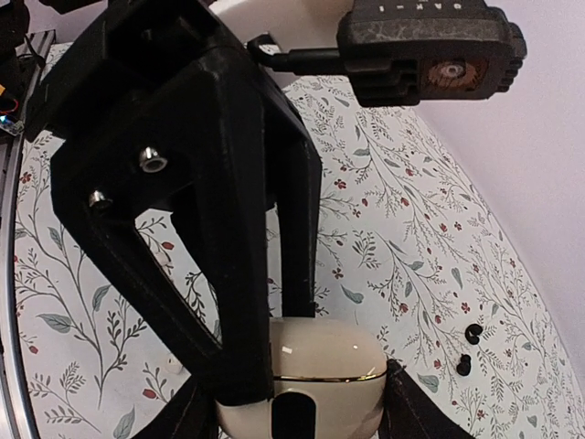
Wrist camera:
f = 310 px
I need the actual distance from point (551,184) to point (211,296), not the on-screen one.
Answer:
Around 58 centimeters, point to point.
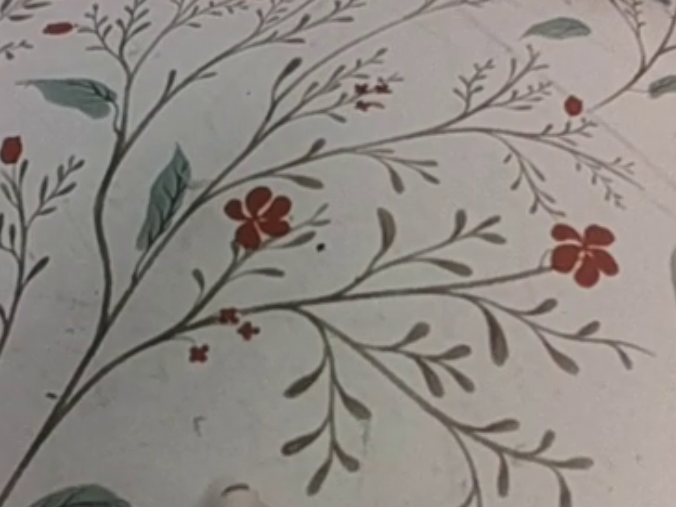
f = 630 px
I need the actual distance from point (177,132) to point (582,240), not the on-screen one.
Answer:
Around 10 centimeters, point to point.
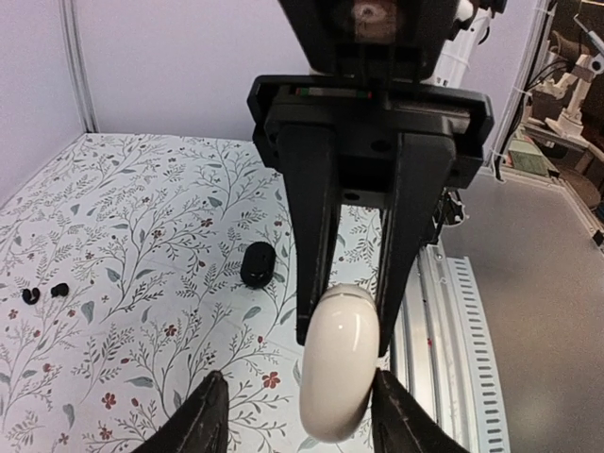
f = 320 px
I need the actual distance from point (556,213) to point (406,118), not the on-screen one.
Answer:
Around 69 centimeters, point to point.
